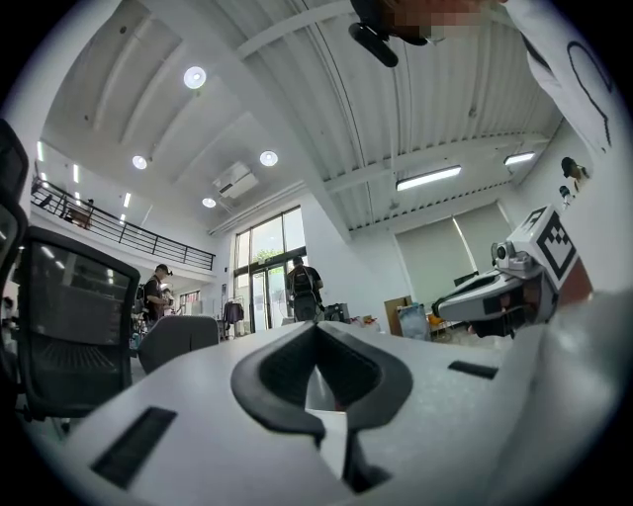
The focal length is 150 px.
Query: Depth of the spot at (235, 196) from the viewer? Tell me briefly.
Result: I'd say 5.28 m.
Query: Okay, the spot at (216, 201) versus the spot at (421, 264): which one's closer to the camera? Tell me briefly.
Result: The spot at (421, 264) is nearer.
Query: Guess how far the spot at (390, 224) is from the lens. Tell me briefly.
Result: 3.71 m from the camera.
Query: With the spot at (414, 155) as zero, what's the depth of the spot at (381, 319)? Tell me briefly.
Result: 1.36 m more distance.
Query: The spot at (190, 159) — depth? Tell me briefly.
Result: Maybe 3.98 m.
